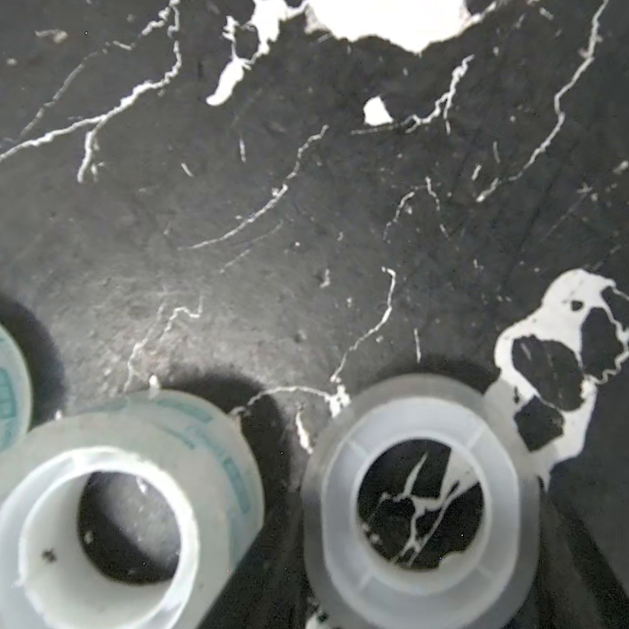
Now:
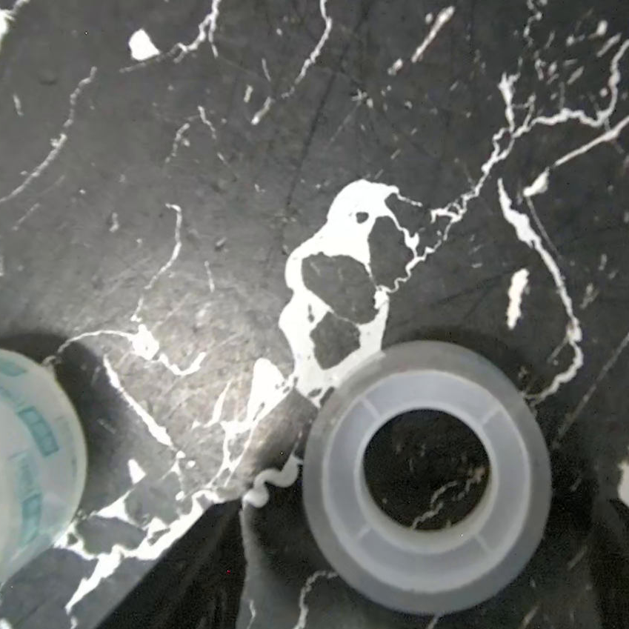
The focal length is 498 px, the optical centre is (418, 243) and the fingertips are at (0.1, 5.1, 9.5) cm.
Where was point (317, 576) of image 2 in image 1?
out of view
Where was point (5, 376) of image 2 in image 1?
[200, 423]
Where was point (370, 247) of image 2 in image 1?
[582, 336]
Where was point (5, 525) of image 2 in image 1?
[213, 592]
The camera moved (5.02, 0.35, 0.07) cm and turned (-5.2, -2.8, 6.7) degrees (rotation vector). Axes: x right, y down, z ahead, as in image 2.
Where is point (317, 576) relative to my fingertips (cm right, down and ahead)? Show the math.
Match in image 1: out of view, so can't triangulate
Depth ≈ 10.3 cm
Right of the camera ≈ -2.1 cm
Down from the camera ≈ 6.4 cm
Offset = (right, down, depth) − fingertips = (-2.1, 6.4, 10.3) − (0.1, 5.1, 9.5) = (-2.2, 1.3, 0.8) cm
Would closing now pinch that exact spot? maybe
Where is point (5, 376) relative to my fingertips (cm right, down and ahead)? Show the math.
Match in image 1: (200, 423)
Lens distortion: small
With the camera's turn undone = (200, 423) rotated by (5.2, 2.8, -6.7) degrees = (253, 392)
Shift in x = 253 − 5 = 248 px
Pixels from centre = 253 − 418 = -165 px
Depth = (focal length × move right − pixels from centre × move ahead) ÷ shift = (498 × 5.02 − (-165) × 0.07) ÷ 248 = (2499.96 − (-11.55)) ÷ 248 = 2511.51 ÷ 248 = 10.1 cm
Right of the camera ≈ -8.4 cm
Down from the camera ≈ 2.5 cm
Offset = (right, down, depth) − fingertips = (-8.4, 2.5, 10.1) − (0.1, 5.1, 9.5) = (-8.5, -2.6, 0.6) cm
Would closing now pinch that exact spot? no
